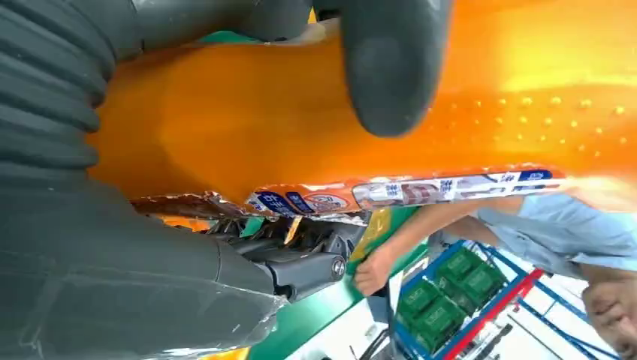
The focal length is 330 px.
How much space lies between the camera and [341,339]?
95.8 centimetres

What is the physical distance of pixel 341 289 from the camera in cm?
75.2

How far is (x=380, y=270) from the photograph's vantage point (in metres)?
0.707

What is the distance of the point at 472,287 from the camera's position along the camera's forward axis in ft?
8.867

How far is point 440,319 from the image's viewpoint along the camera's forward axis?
253.4 centimetres

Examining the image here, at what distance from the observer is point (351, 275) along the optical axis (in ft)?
2.424

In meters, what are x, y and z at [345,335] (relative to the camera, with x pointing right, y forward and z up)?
(0.082, 0.965, -0.458)

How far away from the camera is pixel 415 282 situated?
9.057 ft

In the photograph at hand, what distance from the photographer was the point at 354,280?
73.3cm

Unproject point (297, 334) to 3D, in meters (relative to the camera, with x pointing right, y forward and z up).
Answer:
(-0.047, 0.747, -0.351)

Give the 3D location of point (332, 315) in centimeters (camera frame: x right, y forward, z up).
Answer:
(3.5, 79.9, -32.9)

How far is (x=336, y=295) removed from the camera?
75.0cm
